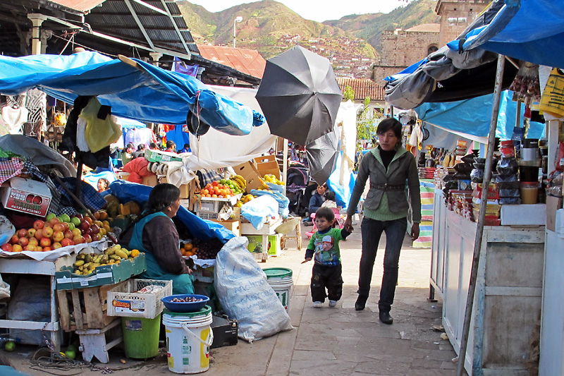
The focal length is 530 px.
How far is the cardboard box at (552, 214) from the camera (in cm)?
337.5
